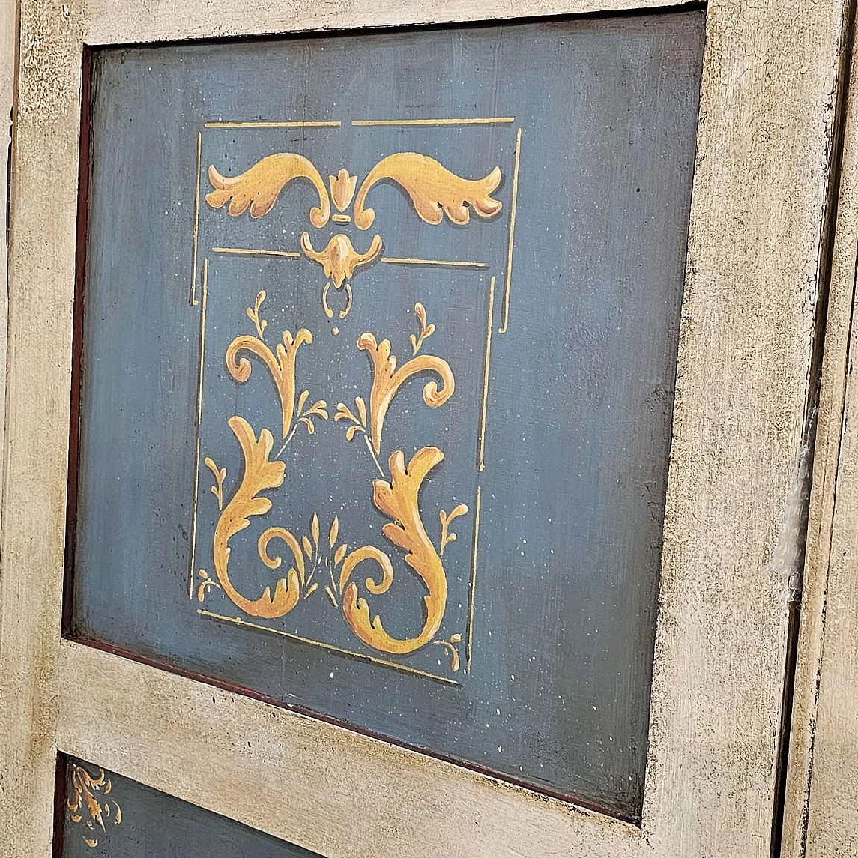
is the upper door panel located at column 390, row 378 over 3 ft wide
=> No.
